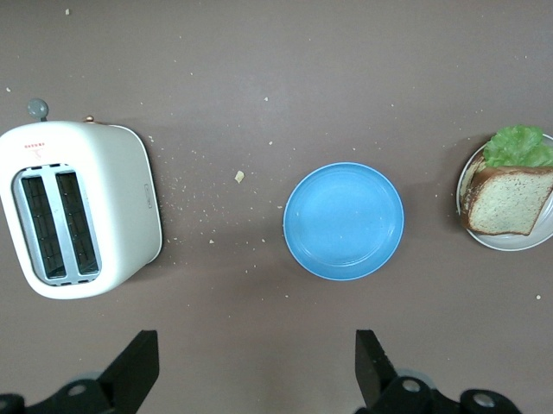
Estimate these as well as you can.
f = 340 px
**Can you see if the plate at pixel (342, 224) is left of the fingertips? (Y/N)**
N

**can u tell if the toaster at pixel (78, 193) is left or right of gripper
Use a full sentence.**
To center on the toaster at pixel (78, 193), the arm must translate left.

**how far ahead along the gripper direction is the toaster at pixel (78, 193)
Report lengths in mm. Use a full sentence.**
Ignoring sideways offset, the toaster at pixel (78, 193) is ahead of the fingertips along the approach axis by 267 mm.

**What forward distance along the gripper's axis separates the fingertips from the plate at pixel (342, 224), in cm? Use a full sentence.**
The approach depth from the fingertips to the plate at pixel (342, 224) is about 40.4 cm.

